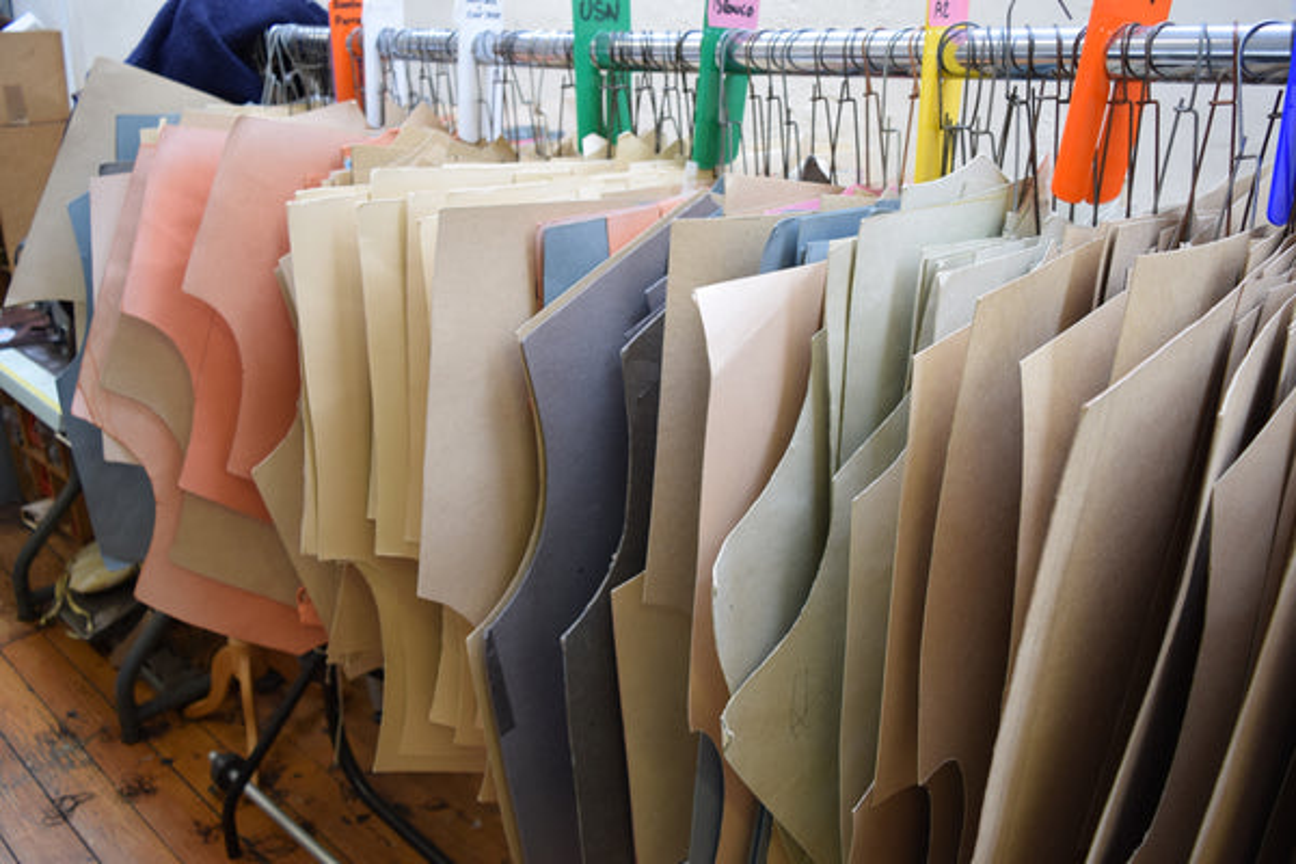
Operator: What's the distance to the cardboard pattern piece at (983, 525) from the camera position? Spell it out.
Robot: Five feet.
